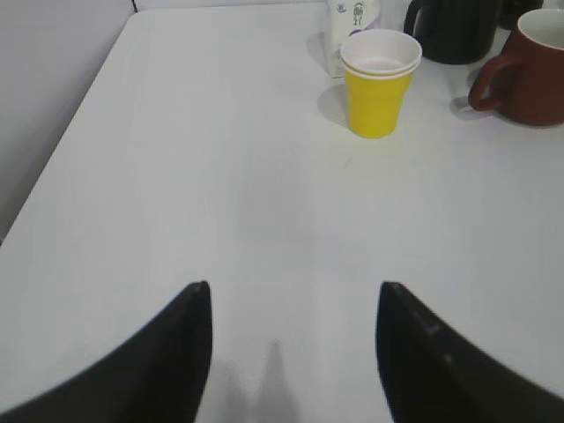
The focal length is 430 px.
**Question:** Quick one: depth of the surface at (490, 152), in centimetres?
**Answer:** 40.8

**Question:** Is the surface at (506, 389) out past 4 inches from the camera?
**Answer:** no

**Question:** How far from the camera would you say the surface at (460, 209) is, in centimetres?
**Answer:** 36.3

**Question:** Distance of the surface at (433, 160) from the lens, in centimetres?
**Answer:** 40.5

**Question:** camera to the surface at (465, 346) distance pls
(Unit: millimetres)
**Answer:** 83

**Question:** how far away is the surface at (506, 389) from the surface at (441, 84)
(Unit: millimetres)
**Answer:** 468

